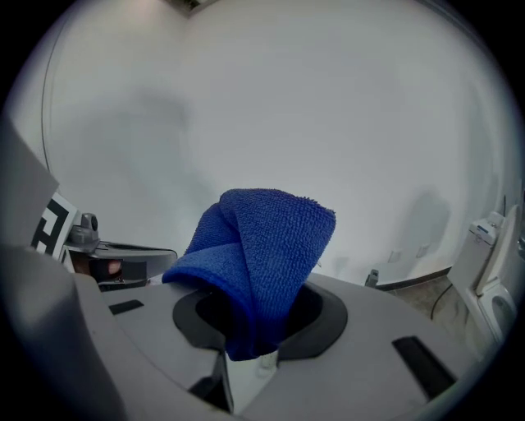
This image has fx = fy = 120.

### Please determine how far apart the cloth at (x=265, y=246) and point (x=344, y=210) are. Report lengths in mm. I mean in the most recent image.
About 618 mm, straight-line.

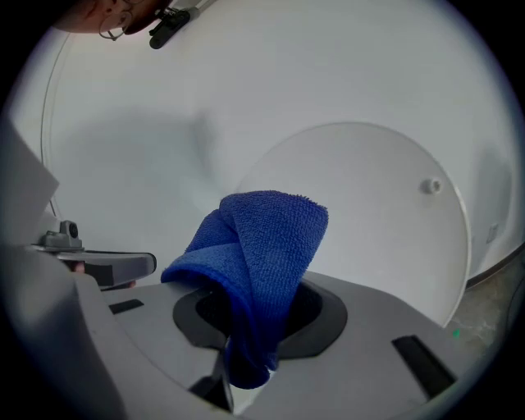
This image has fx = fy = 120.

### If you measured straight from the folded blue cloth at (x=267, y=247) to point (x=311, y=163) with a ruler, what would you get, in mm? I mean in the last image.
approx 400 mm

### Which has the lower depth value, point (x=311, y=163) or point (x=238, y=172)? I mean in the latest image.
Point (x=311, y=163), by the look of it.

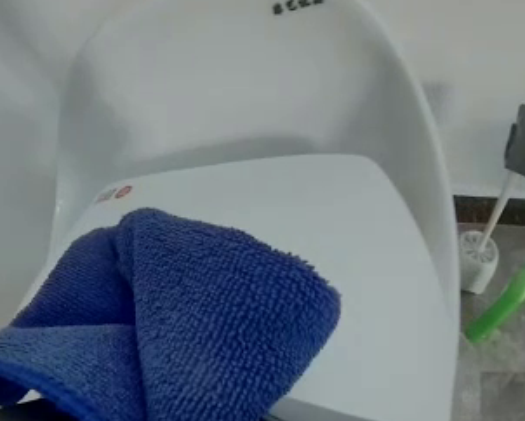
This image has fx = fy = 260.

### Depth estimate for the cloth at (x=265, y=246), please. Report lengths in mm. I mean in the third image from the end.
73 mm from the camera.

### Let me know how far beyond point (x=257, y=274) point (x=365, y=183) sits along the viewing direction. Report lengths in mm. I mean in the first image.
Approximately 406 mm.

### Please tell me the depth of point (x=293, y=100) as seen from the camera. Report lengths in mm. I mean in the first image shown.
The depth is 439 mm.

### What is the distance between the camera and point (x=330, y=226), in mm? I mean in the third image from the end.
73 mm.

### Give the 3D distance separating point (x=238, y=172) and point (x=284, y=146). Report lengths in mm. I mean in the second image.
I'd say 231 mm.

